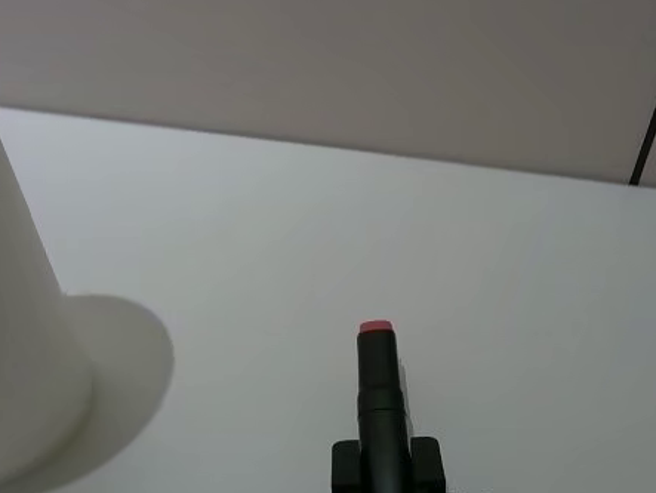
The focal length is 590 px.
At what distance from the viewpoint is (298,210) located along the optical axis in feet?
1.024

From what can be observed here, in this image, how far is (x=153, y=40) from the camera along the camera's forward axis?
34.2 centimetres

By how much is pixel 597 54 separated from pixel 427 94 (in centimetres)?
8.5

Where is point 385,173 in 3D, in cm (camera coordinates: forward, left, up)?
(32.8, -3.3, 4.0)

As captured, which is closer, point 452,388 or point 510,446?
point 510,446

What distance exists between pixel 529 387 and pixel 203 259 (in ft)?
0.539

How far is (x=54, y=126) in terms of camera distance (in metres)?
0.387

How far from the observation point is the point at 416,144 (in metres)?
0.336

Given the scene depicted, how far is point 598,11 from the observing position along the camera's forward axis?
25.8cm

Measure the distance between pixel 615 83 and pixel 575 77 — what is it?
19 mm

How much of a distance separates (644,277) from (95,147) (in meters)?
0.317

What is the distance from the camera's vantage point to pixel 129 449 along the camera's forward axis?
219mm

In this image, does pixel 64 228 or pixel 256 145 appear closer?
pixel 64 228

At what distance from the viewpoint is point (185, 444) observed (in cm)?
21.8

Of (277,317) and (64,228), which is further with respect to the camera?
(64,228)

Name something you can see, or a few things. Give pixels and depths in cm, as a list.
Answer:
- dark red-tipped pen (375, 373): 17.6 cm

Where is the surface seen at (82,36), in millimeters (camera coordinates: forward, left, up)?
(355, 141, 121)

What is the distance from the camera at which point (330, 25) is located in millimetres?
303
